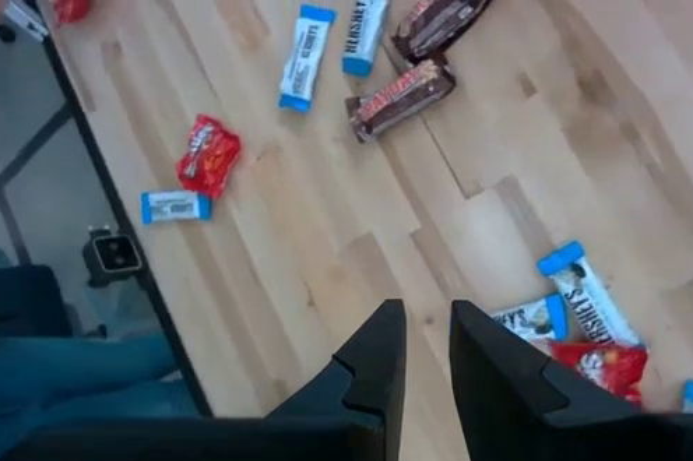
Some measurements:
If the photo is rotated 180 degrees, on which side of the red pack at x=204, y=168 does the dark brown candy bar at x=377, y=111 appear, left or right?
Left.
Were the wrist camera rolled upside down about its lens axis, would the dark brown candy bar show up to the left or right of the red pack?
Left.
